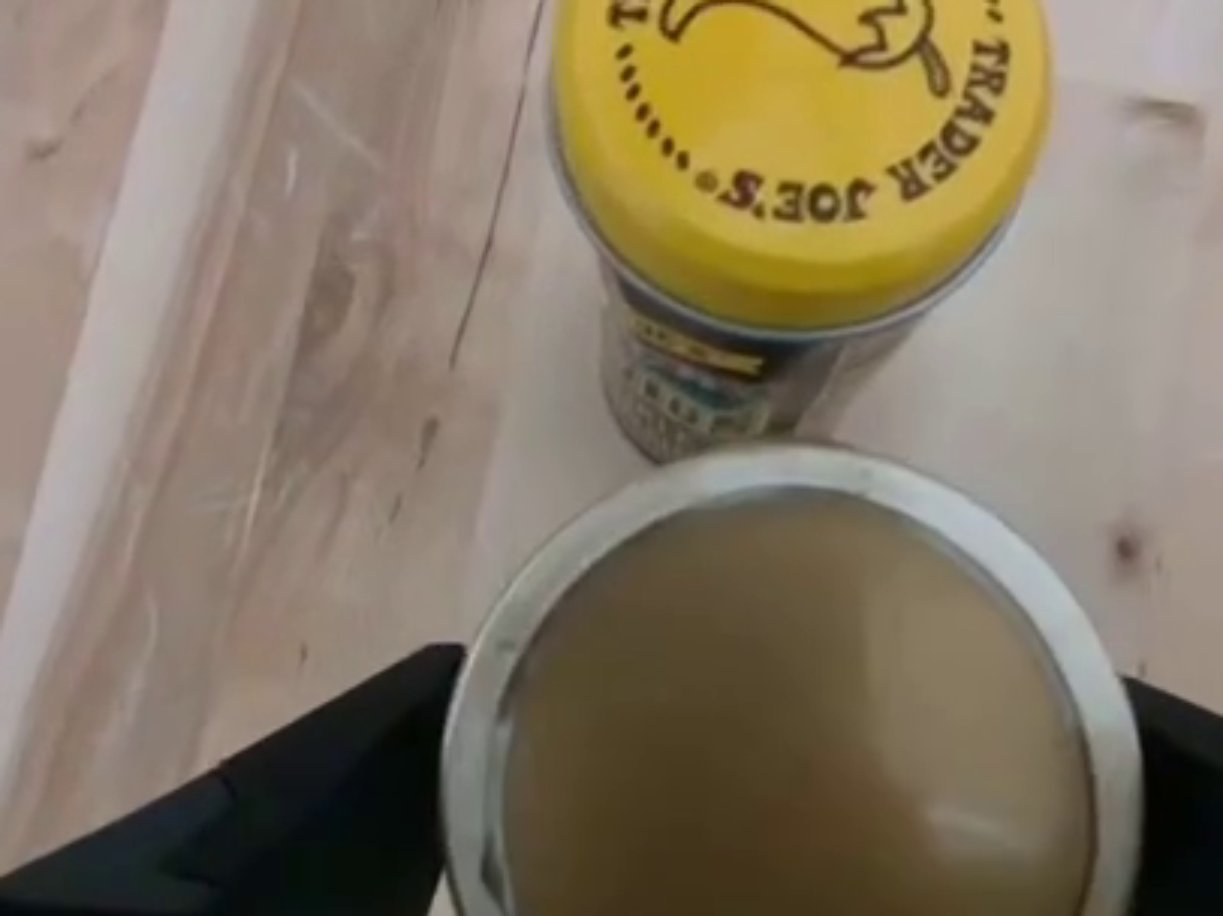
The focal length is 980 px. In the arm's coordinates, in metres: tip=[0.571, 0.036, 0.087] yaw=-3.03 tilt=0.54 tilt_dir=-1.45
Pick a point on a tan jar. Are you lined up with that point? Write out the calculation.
Tan jar: pixel (790, 769)
Where the gripper would land: (766, 695)
Error right in the picture ~ -0.001 m
Error up in the picture ~ -0.006 m
Picture right, in the arm's axes = (cos(yaw), sin(yaw)) = (cos(-3.03), sin(-3.03)) = (-0.994, -0.111)
Picture up, in the arm's axes = (-sin(yaw), cos(yaw)) = (0.111, -0.994)
Move = error right * picture right + error up * picture up = -0.001 * (-0.994, -0.111) + (-0.006) * (0.111, -0.994) = (0.000, 0.006) m
Goal = tip + move = (0.571, 0.036) + (0.000, 0.006) = (0.571, 0.042) m
Length of the move = sqrt(0.000**2 + 0.006**2) = 0.006 m
Lined up (within 0.02 m)? 0.006 < 0.02, so yes
